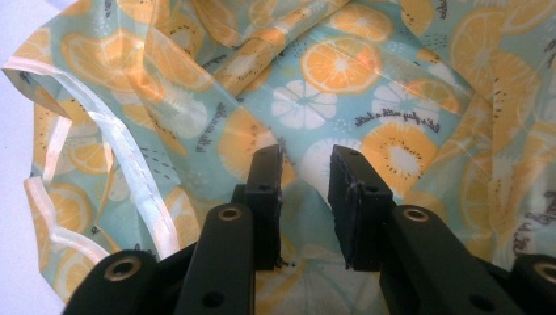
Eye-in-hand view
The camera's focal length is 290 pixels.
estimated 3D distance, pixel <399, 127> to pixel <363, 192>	0.11 metres
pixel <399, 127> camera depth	0.17 metres
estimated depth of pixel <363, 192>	0.08 metres
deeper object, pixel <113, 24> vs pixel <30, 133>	pixel <30, 133>
